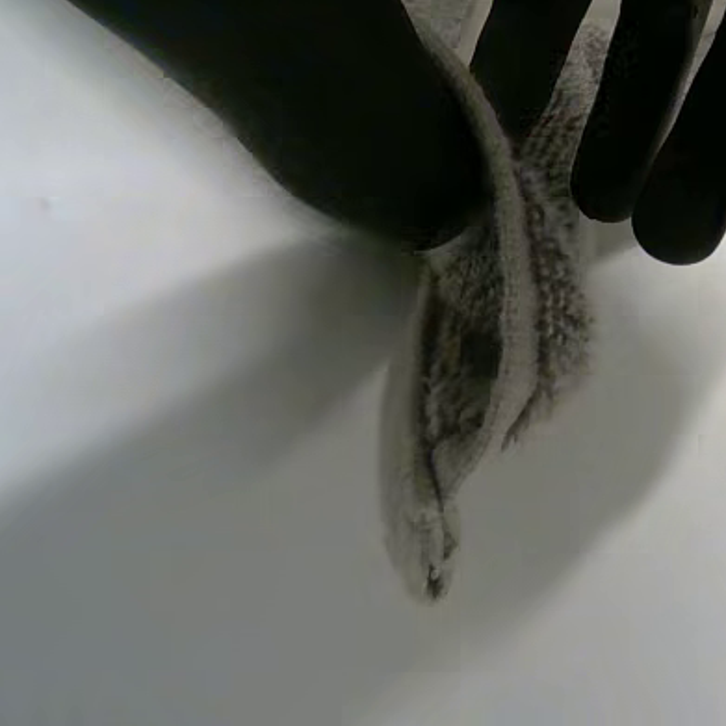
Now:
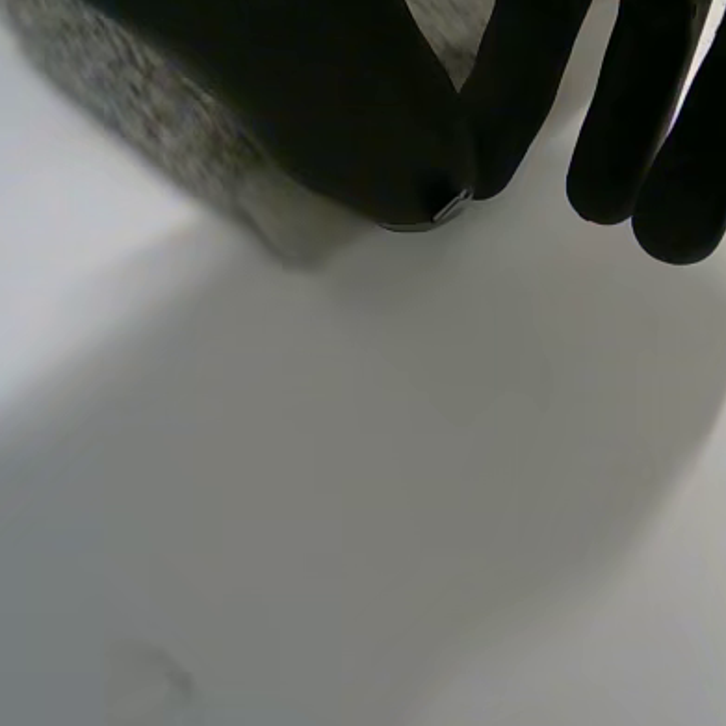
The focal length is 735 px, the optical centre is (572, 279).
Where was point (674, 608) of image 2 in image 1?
out of view
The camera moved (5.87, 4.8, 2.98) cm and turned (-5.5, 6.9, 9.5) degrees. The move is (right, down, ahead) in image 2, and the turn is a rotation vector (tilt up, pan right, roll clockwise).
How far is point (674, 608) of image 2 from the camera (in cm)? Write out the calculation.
In image 1: out of view, so can't triangulate
Depth ≈ 12.0 cm
